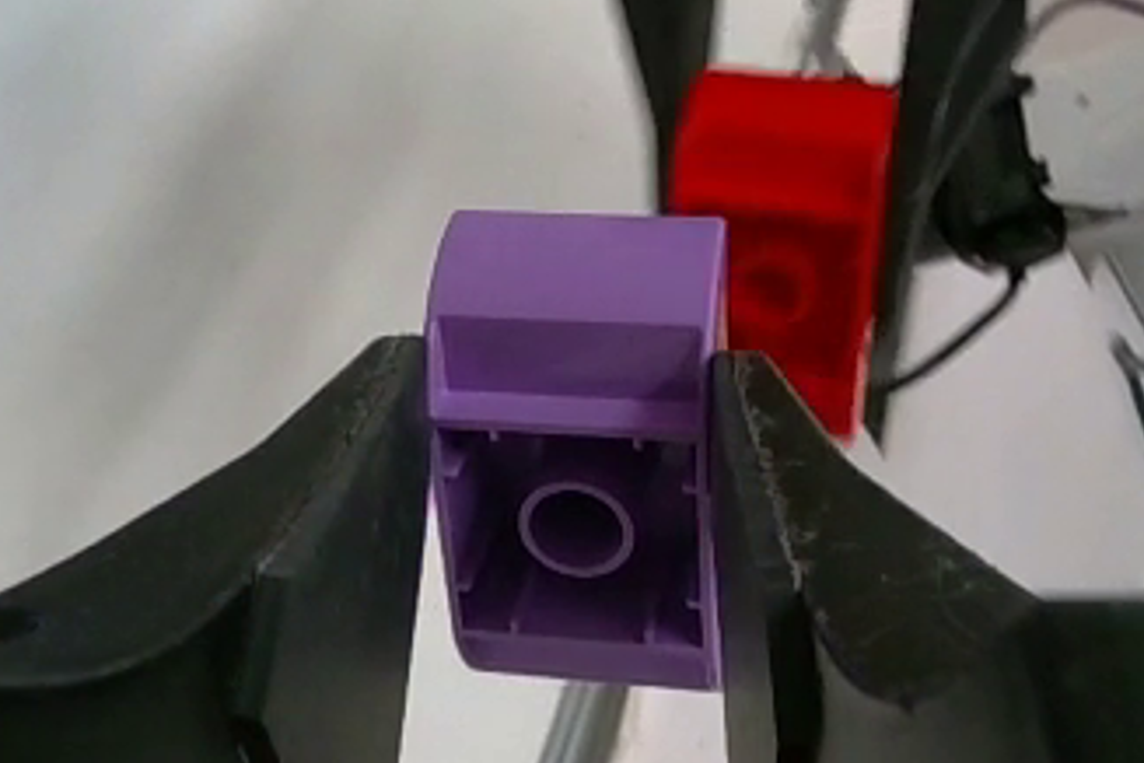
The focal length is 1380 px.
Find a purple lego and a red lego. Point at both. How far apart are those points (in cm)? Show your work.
Purple lego: pixel (572, 323), depth ≈ 14.5 cm
Red lego: pixel (781, 155), depth ≈ 21.2 cm
Difference in the image plane ≈ 3.7 cm
Depth difference = 21.2 − 14.5 = 6.7 cm
Straight-line distance = √(difference in the image plane² + depth difference²) = √(3.7² + 6.7²) = 7.7 cm
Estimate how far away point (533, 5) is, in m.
0.587
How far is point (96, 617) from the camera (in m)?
0.076
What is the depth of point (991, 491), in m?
0.834
